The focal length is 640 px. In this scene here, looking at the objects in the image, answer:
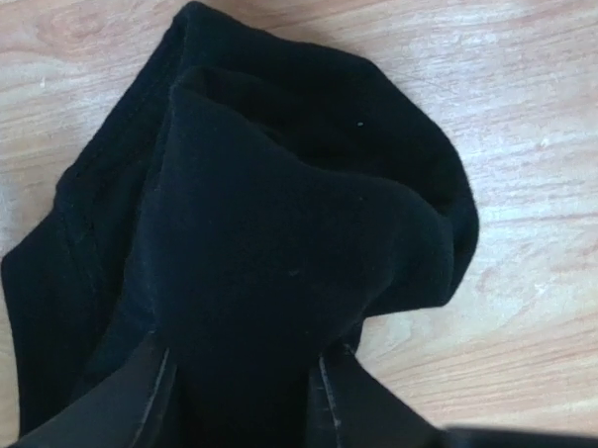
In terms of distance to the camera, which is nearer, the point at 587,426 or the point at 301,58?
the point at 301,58

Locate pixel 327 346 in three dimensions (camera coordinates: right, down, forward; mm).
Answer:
(5, 23, 118)

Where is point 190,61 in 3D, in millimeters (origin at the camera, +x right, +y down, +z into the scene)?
(-26, -38, 152)

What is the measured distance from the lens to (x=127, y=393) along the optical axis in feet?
0.310

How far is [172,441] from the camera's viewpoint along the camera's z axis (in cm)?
8.8

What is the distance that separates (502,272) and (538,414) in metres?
0.045

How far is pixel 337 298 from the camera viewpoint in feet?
0.382

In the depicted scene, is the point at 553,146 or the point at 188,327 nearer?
the point at 188,327

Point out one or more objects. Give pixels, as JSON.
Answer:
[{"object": "cloth", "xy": [270, 219]}]

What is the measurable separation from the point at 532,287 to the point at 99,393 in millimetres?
122

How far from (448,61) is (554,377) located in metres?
0.092

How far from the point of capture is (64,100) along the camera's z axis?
166 mm

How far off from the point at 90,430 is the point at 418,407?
0.416ft

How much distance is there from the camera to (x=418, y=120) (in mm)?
158

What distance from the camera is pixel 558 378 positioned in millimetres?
182

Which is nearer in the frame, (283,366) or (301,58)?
(283,366)

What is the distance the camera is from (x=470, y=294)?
0.176 meters

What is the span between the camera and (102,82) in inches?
6.48
